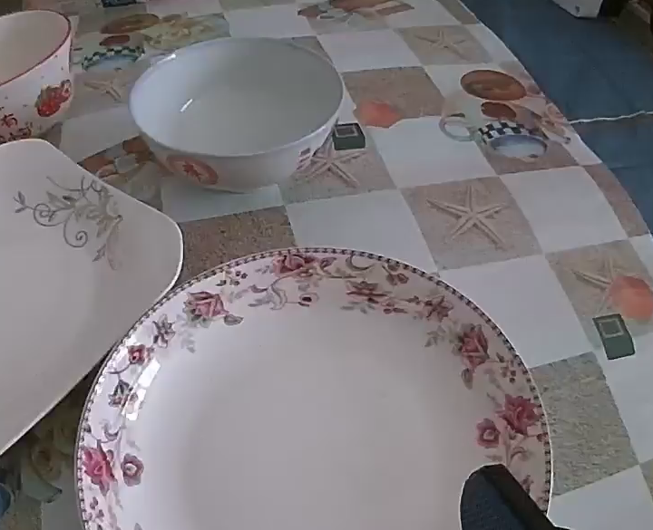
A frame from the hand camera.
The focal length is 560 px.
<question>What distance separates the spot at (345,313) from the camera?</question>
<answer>Roughly 254mm from the viewpoint.</answer>
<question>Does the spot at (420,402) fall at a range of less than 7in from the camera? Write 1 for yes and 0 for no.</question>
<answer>0</answer>
